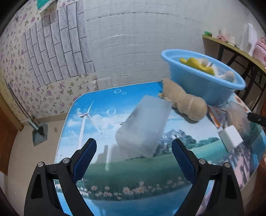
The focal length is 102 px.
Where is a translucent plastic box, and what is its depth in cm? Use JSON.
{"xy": [143, 128], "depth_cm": 14.8}
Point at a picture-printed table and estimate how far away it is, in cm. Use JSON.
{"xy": [103, 119], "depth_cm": 20.6}
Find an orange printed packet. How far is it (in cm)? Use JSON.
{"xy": [217, 115], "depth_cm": 15.7}
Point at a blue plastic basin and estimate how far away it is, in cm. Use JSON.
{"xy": [204, 86], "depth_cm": 15.7}
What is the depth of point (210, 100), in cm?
17.3
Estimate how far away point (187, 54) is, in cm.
28.4
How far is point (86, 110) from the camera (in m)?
0.231
